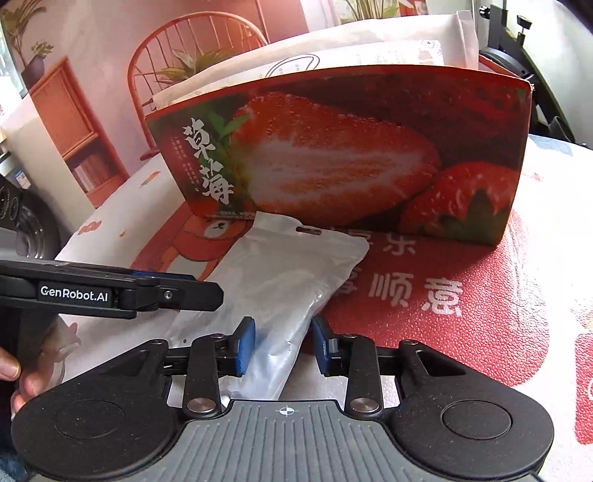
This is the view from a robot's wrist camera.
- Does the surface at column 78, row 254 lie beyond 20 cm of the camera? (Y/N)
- Y
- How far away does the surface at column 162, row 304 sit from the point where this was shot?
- 14.7 cm
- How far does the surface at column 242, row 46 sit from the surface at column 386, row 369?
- 77.7 cm
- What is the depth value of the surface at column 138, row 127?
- 67.6 cm
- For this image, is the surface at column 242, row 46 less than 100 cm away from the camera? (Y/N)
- Y
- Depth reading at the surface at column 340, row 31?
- 11.8 cm
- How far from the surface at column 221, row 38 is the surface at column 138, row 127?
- 35.2 cm
